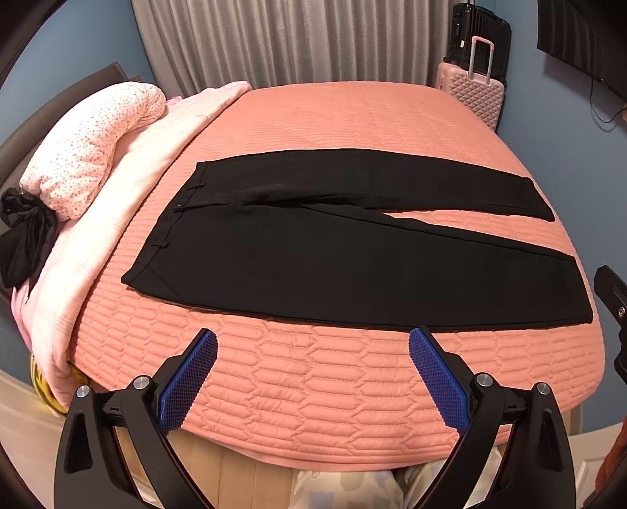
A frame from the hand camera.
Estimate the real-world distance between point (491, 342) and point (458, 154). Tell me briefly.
About 0.509 meters.
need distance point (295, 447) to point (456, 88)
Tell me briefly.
I get 1.841 meters.
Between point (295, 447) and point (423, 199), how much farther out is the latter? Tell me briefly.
Point (423, 199) is 0.205 meters farther back.
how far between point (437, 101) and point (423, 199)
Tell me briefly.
Roughly 0.828 meters.
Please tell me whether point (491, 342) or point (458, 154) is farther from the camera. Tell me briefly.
It's point (458, 154).
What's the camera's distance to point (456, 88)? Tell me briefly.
I'd say 1.065 meters.
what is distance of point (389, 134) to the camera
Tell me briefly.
0.603 meters or so.
